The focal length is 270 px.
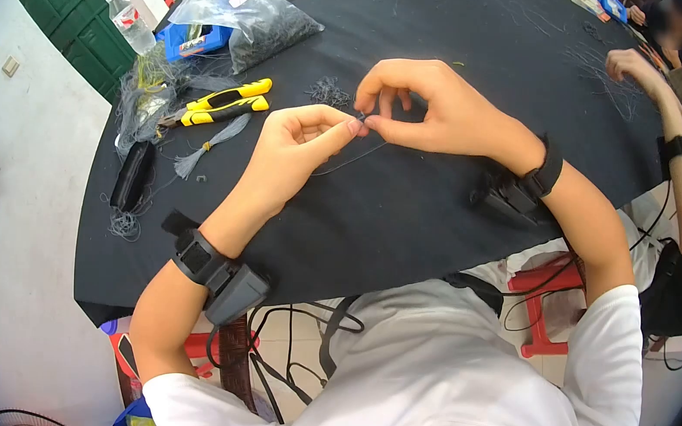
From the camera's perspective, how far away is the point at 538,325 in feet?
2.23

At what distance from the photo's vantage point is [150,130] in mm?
327

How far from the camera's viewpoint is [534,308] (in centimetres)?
70.9

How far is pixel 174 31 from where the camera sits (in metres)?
0.34

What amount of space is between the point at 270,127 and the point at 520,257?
87.9 cm

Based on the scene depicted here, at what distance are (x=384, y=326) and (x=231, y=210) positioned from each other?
0.26 m

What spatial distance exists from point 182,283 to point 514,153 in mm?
297

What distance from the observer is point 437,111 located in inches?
6.69

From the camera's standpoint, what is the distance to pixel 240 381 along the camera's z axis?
27.1 centimetres

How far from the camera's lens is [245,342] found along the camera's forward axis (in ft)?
1.00

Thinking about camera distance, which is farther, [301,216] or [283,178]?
[301,216]

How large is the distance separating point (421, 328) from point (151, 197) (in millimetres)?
404

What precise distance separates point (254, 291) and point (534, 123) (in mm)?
366

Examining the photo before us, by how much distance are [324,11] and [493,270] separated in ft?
1.86

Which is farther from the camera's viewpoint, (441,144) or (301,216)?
(301,216)

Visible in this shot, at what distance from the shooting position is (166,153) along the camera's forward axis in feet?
1.02

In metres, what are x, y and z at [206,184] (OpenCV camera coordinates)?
(-0.162, -0.033, 0.288)

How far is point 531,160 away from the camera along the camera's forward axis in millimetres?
168

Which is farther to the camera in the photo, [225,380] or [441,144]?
[225,380]

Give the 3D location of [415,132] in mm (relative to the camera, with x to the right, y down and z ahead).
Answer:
(55, -59, 182)

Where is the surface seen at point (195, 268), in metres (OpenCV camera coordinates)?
(-0.119, 0.047, 0.191)
